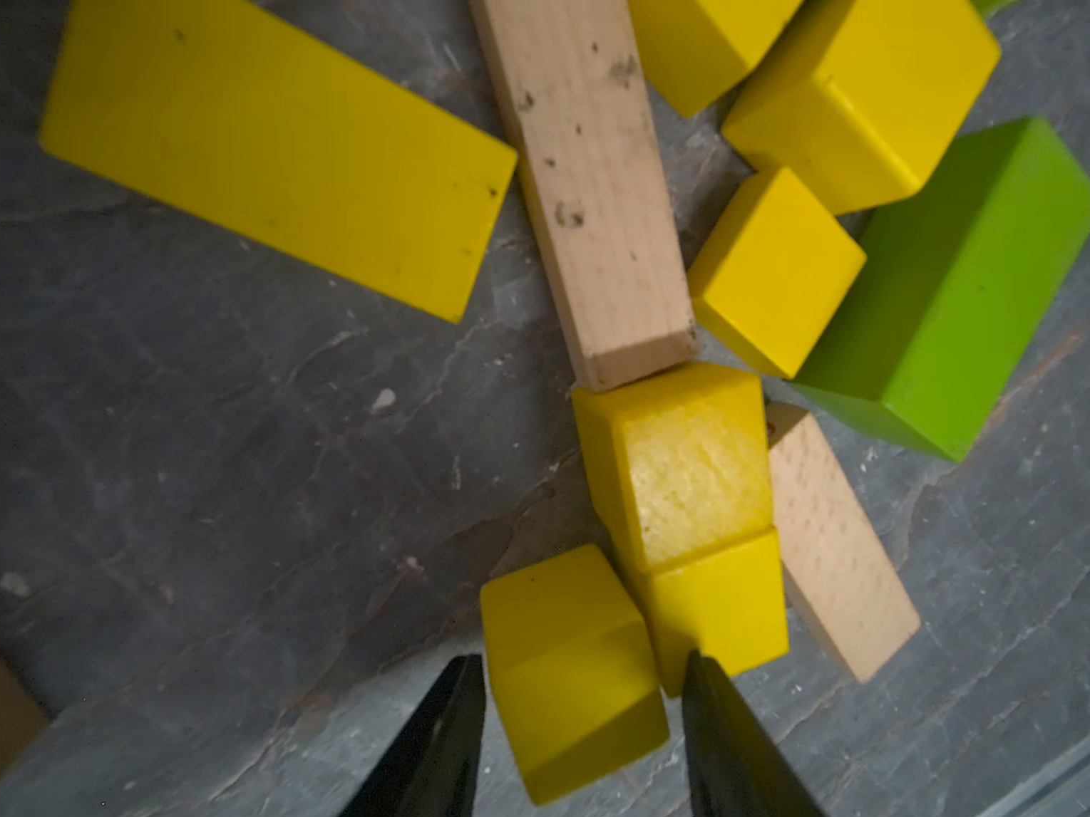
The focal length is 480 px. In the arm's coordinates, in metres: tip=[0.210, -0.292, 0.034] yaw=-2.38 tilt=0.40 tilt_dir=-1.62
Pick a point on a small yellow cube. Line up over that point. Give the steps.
Small yellow cube: at (568, 648)
Where the gripper would land: (577, 685)
Error right in the picture ≈ -0.003 m
Error up in the picture ≈ 0.013 m
Picture right, in the arm's axes = (cos(yaw), sin(yaw)) = (cos(-2.38), sin(-2.38)) = (-0.724, -0.690)
Picture up, in the arm's axes = (-sin(yaw), cos(yaw)) = (0.690, -0.724)
Move = error right * picture right + error up * picture up = -0.003 * (-0.724, -0.690) + 0.013 * (0.690, -0.724) = (0.011, -0.007) m
Target = tip + move = (0.210, -0.292) + (0.011, -0.007) = (0.221, -0.299) m
Distance to move = sqrt(0.011^2 + (-0.007)^2) = 0.013 m
Lined up already (within 0.02 m)? 0.013 < 0.02, so yes
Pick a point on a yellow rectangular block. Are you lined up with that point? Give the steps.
Yellow rectangular block: at (202, 105)
Where the gripper would land: (577, 685)
Error right in the picture ≈ -0.055 m
Error up in the picture ≈ 0.096 m
Picture right, in the arm's axes = (cos(yaw), sin(yaw)) = (cos(-2.38), sin(-2.38)) = (-0.724, -0.690)
Picture up, in the arm's axes = (-sin(yaw), cos(yaw)) = (0.690, -0.724)
Move = error right * picture right + error up * picture up = -0.055 * (-0.724, -0.690) + 0.096 * (0.690, -0.724) = (0.106, -0.032) m
Target = tip + move = (0.210, -0.292) + (0.106, -0.032) = (0.316, -0.324) m
Distance to move = sqrt(0.106^2 + (-0.032)^2) = 0.111 m
Lined up (within 0.02 m)? 0.111 >= 0.02, so no
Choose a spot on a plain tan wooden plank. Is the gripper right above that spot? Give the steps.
Plain tan wooden plank: at (564, 63)
Where the gripper would land: (577, 685)
Error right in the picture ≈ 0.000 m
Error up in the picture ≈ 0.108 m
Picture right, in the arm's axes = (cos(yaw), sin(yaw)) = (cos(-2.38), sin(-2.38)) = (-0.724, -0.690)
Picture up, in the arm's axes = (-sin(yaw), cos(yaw)) = (0.690, -0.724)
Move = error right * picture right + error up * picture up = 0.000 * (-0.724, -0.690) + 0.108 * (0.690, -0.724) = (0.075, -0.078) m
Target = tip + move = (0.210, -0.292) + (0.075, -0.078) = (0.285, -0.370) m
Distance to move = sqrt(0.075^2 + (-0.078)^2) = 0.108 m
Lined up (within 0.02 m)? 0.108 >= 0.02, so no
